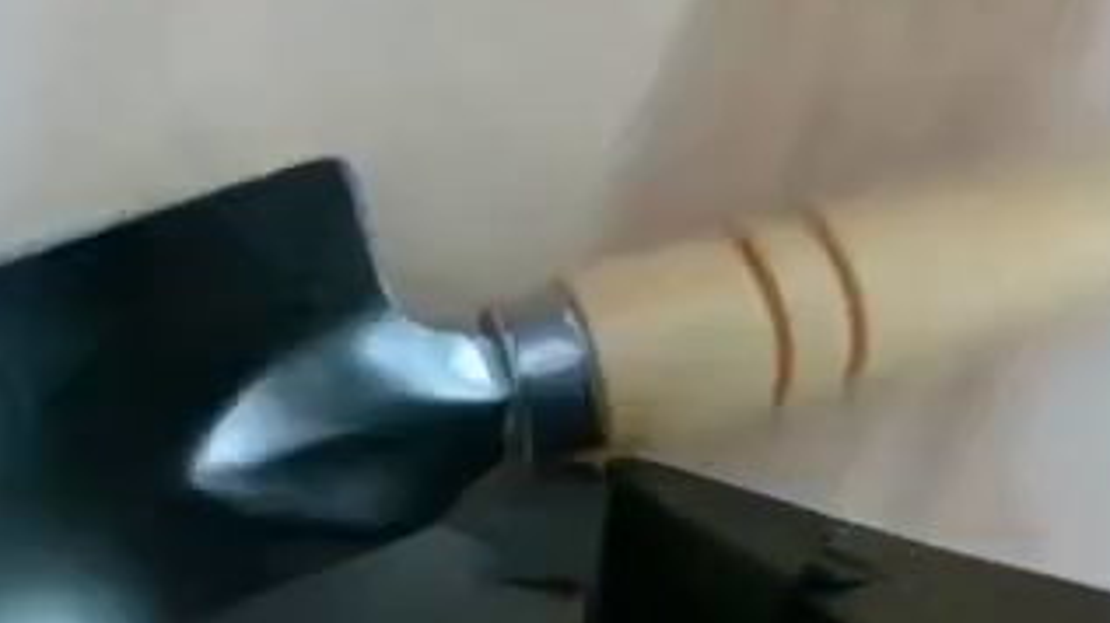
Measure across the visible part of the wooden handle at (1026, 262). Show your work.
Physical span ~ 1.7 cm
Edge pixels: (1003, 172), (1042, 321)
Span in pixels = sqrt((1042 - 1003)**2 + (321 - 172)**2) = 154 px
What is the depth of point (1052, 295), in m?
0.122
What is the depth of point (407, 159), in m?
0.107
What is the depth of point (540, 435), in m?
0.098
